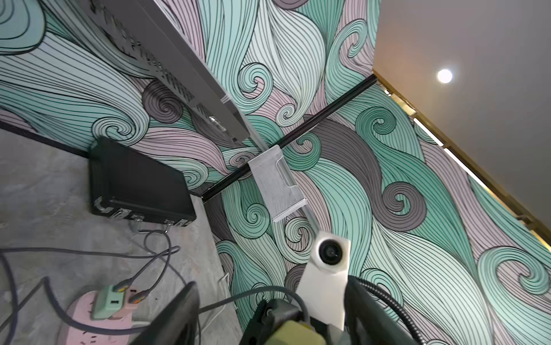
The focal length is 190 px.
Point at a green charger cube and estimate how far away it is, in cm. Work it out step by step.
Location: (110, 300)
Opposite edges: (94, 299), (121, 307)
Size in pixels = sqrt((121 - 94)**2 + (307 - 299)**2) = 28 px
Actual size ~ 5.2 cm
Depth = focal length * actual size / size in pixels = 190 * 5.2 / 28 = 35.3 cm
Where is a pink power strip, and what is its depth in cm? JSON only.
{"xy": [69, 332], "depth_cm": 30.3}
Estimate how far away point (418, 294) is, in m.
0.609
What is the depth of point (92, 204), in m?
0.449
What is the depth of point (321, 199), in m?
0.797
